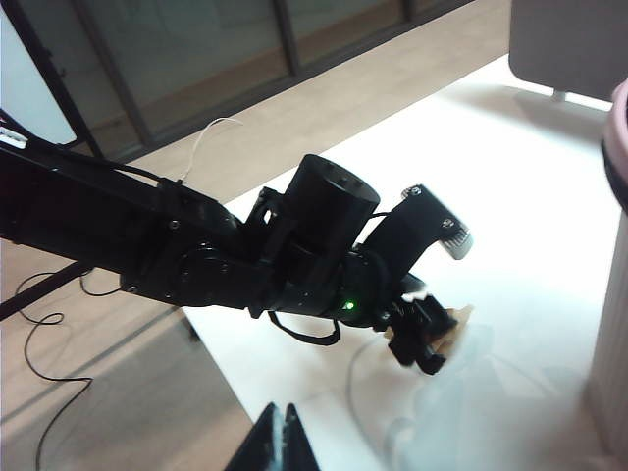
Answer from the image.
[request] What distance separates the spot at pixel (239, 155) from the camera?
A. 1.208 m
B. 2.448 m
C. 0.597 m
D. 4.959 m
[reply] B
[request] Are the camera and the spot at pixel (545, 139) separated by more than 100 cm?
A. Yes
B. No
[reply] B
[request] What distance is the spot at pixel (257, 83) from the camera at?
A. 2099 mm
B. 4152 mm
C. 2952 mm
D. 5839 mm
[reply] C
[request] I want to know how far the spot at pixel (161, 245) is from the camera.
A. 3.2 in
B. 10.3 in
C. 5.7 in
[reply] B
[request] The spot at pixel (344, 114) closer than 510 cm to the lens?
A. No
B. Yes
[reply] B
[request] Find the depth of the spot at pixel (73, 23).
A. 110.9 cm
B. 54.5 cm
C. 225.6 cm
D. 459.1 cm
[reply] C
